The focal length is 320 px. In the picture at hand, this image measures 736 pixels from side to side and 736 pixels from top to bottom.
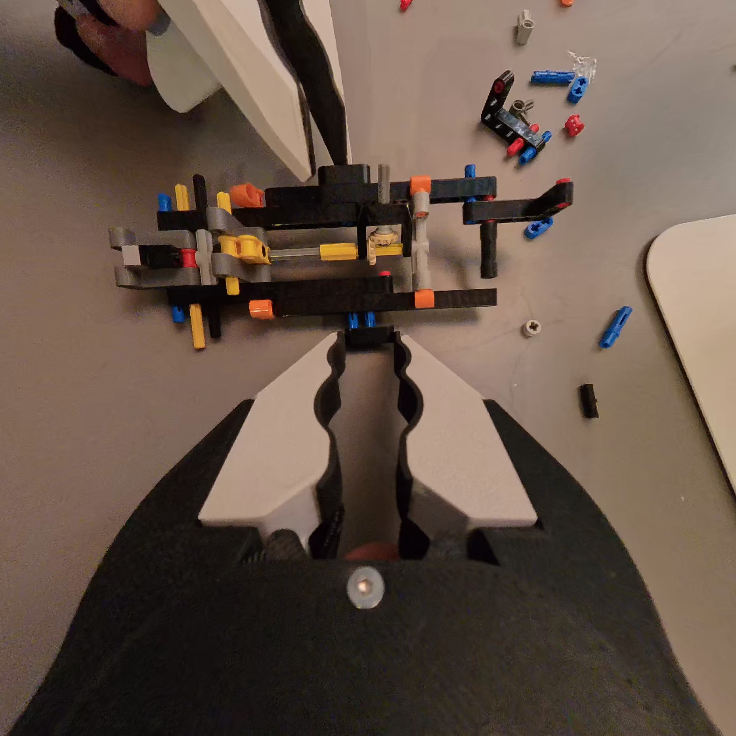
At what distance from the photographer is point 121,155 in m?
0.17

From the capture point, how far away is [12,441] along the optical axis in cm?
14.2

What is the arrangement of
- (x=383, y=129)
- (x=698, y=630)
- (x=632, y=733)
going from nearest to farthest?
1. (x=632, y=733)
2. (x=698, y=630)
3. (x=383, y=129)

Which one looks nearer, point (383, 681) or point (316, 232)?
point (383, 681)

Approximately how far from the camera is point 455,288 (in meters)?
0.16

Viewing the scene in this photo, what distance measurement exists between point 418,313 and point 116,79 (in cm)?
21.7

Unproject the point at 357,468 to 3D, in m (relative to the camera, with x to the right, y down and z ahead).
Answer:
(-0.004, 0.045, 0.144)

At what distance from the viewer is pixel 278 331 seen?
0.16 m

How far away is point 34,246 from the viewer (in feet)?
0.53

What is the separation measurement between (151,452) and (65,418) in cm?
4.2

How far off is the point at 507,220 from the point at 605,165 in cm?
9.1

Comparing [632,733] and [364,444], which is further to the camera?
[364,444]

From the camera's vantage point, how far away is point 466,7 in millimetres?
199

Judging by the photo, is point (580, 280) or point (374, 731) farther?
point (580, 280)

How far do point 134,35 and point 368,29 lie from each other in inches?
5.23

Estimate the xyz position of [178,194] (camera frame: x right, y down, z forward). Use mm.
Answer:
(-88, -82, 150)

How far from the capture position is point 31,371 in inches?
5.84

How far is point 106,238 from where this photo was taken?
0.533 feet

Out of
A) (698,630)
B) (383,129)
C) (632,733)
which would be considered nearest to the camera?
(632,733)

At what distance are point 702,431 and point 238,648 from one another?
0.21 metres

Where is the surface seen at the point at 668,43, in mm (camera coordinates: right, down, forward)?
(189, -203, 198)

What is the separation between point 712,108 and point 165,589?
33.6 centimetres

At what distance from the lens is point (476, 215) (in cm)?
14.1
